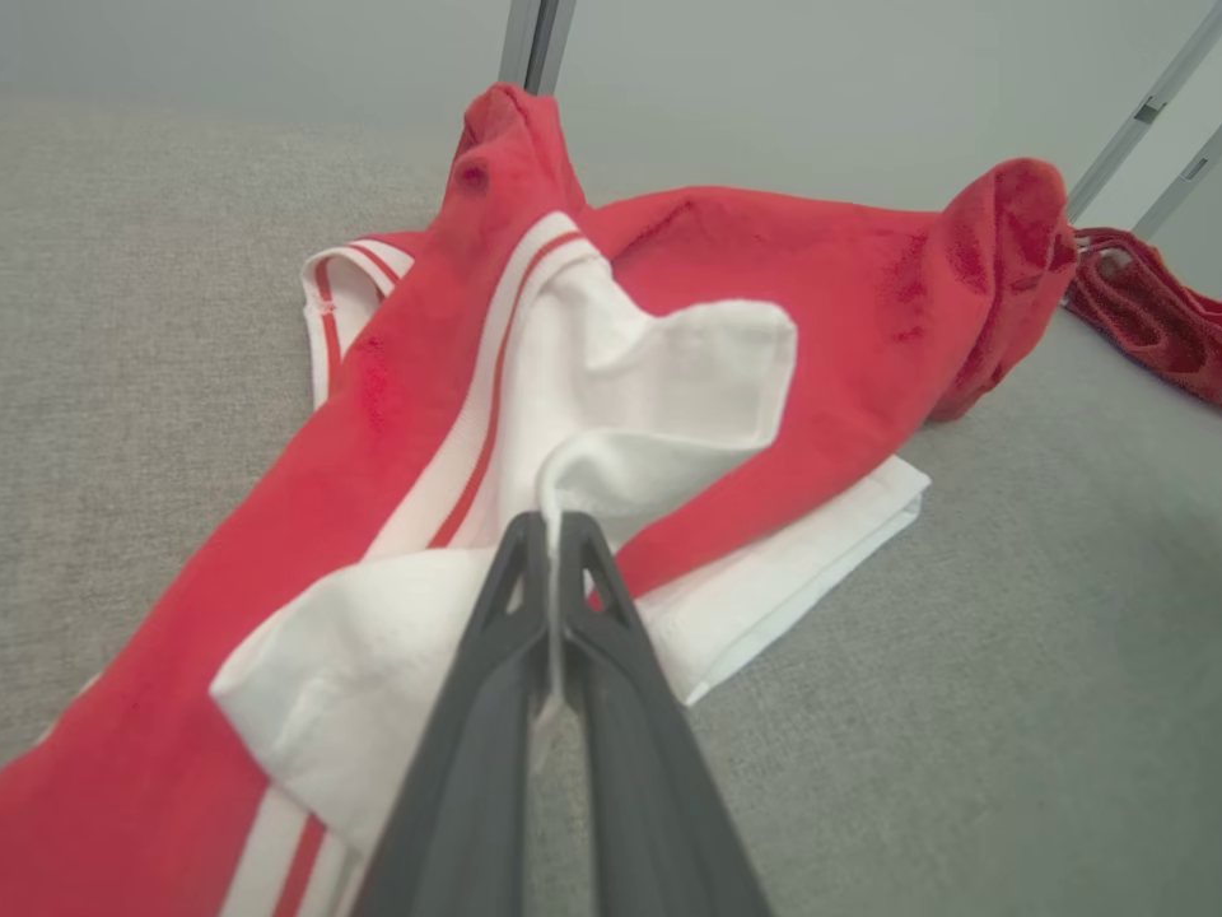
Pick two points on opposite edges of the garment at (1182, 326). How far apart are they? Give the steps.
Physical size ≈ 5.1 cm
Endpoints: (1157, 373), (1200, 294)
Apparent size = sqrt((1200 - 1157)^2 + (373 - 294)^2) = 90 px
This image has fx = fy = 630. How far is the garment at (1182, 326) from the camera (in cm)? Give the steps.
Depth = focal length * physical size / apparent size = 630 * 5.1 / 90 = 35.7 cm
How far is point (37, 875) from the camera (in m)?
0.092
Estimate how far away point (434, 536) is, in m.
0.134
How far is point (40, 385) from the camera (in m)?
0.155
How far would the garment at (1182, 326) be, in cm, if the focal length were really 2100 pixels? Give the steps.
Depth = focal length * physical size / apparent size = 2100 * 5.1 / 90 = 119.0 cm
